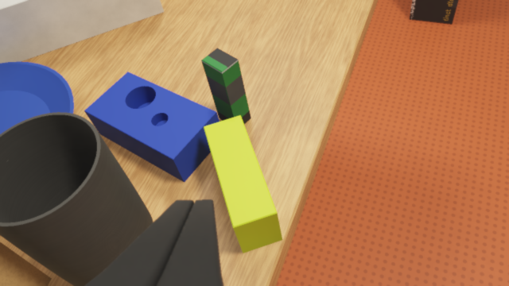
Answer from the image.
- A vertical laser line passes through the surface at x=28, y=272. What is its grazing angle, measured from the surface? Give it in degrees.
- 0 degrees
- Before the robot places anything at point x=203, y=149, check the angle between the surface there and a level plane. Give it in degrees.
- 90 degrees
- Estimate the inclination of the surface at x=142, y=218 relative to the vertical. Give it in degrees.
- 2 degrees
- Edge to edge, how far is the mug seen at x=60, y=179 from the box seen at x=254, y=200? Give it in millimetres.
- 70 millimetres
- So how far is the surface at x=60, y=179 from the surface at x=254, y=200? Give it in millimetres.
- 177 millimetres
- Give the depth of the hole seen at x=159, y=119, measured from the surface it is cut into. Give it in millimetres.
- 12 millimetres
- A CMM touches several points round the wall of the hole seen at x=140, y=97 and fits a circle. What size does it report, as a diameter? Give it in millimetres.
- 33 millimetres
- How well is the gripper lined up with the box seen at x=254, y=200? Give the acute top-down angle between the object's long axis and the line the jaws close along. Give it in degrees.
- 74 degrees
